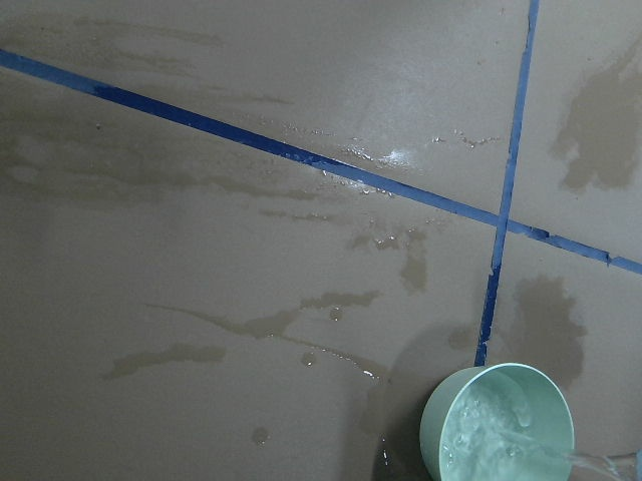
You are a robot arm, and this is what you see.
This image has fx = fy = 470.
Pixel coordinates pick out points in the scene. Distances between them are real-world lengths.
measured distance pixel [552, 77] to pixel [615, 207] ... 138 mm
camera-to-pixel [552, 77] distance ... 427 mm
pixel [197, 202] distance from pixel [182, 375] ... 113 mm
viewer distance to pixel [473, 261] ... 385 mm
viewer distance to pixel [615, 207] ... 443 mm
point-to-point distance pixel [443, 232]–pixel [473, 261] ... 36 mm
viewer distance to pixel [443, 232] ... 377 mm
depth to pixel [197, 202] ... 312 mm
